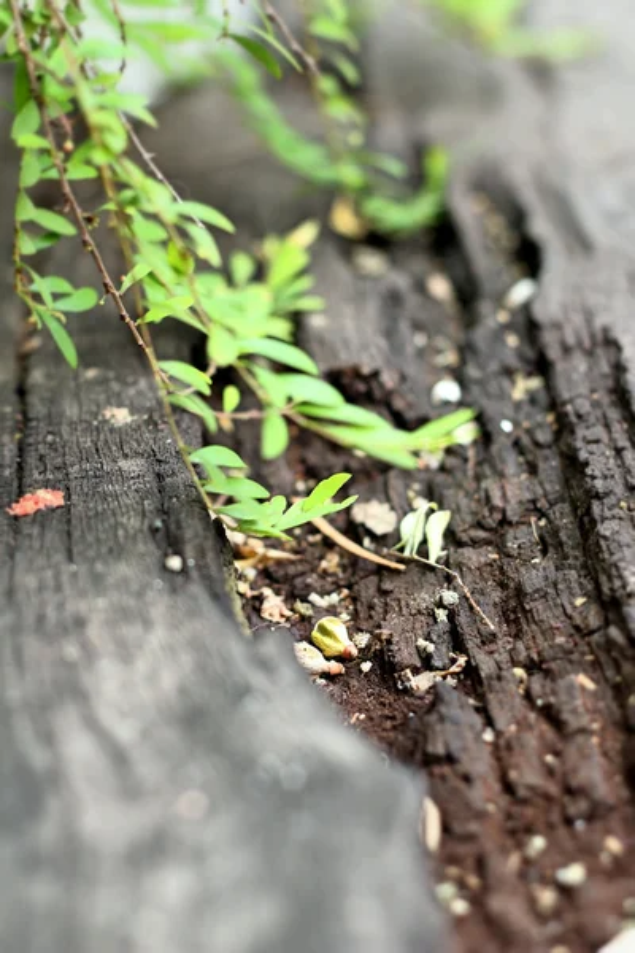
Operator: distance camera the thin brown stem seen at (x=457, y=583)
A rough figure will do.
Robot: approx. 9 inches
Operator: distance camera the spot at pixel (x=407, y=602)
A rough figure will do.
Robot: approx. 9 inches
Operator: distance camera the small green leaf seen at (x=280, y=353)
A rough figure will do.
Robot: approx. 9 inches
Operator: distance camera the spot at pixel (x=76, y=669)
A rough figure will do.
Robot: approx. 7 inches
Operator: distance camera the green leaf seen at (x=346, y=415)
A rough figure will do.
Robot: approx. 9 inches
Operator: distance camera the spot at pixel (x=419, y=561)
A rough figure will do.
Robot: approx. 9 inches
